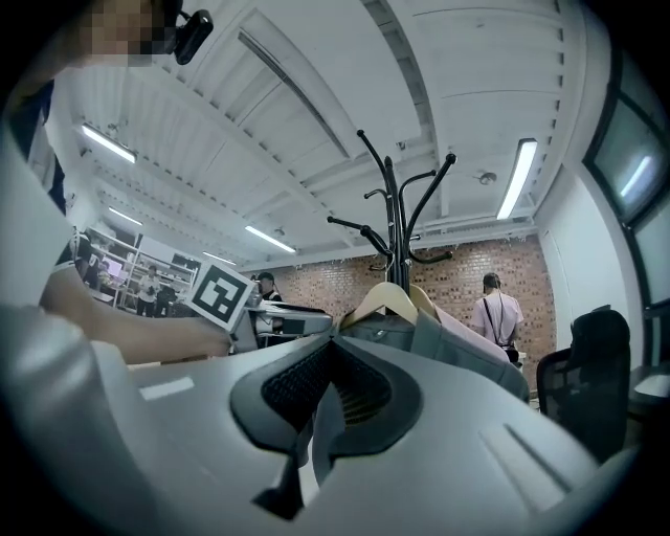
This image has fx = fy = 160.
the spot at pixel (294,180) camera distance: 1.98 metres
the spot at pixel (350,288) vs the spot at pixel (306,273) closest: the spot at pixel (350,288)
true distance the spot at pixel (306,273) to the spot at pixel (432,236): 2.85 metres
the spot at pixel (322,294) camera distance: 3.33 metres
the spot at pixel (198,297) distance from viewpoint: 0.15 metres
